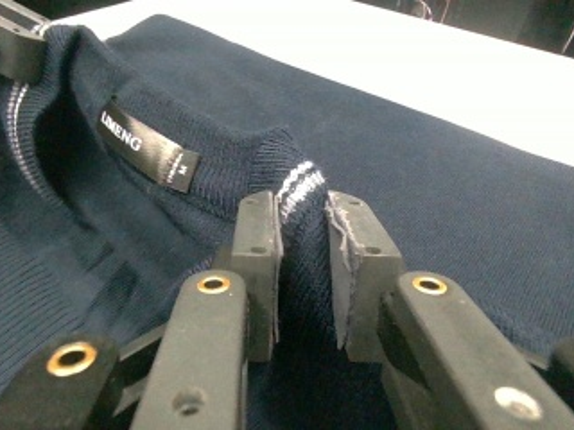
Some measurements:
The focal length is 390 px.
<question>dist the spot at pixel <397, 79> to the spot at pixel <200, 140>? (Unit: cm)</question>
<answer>Somewhere around 26.6 cm.</answer>
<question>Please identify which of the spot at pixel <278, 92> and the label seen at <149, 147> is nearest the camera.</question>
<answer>Looks like the label seen at <149, 147>.</answer>
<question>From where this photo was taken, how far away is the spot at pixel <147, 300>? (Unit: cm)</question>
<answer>Depth: 17.6 cm.</answer>
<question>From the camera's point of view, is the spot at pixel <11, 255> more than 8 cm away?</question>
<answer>Yes</answer>
